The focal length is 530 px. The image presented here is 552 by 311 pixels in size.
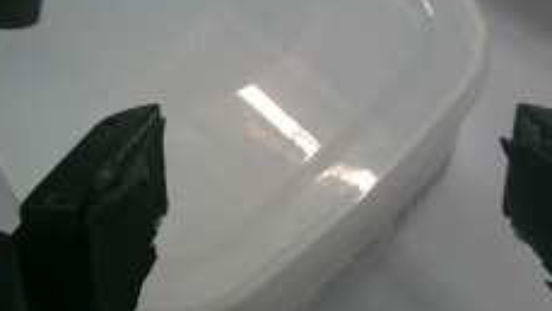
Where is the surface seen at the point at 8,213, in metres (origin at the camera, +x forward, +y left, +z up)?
(0.199, 0.099, -0.021)

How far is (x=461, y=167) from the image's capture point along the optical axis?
0.171 meters

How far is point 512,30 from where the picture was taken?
0.190 meters

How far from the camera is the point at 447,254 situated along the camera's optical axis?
0.160m

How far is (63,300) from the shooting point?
6.3 cm

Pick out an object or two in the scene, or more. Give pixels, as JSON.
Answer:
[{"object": "container", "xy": [239, 85]}]

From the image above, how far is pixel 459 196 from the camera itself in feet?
0.548

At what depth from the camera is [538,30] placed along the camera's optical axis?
0.188 m

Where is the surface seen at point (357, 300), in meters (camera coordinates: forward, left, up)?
(0.160, -0.025, -0.043)

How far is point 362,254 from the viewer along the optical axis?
166mm

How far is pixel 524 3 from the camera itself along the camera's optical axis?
0.194 m
